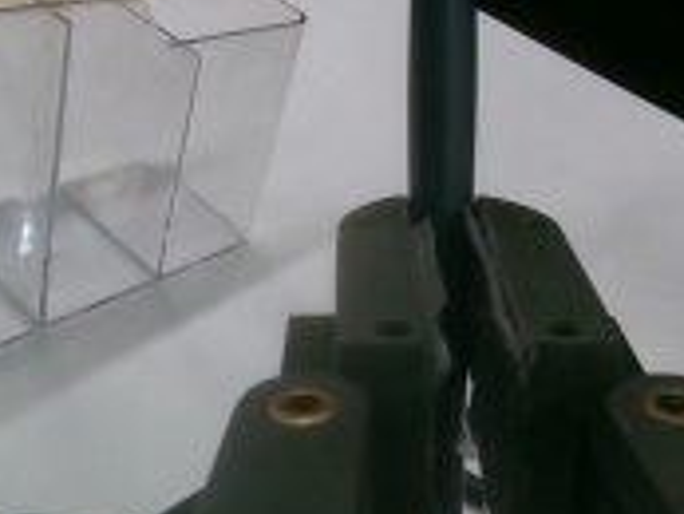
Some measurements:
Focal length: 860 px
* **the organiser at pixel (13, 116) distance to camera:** 19.4 cm
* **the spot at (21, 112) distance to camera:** 19.4 cm
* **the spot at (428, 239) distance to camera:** 8.6 cm
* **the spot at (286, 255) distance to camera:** 30.2 cm
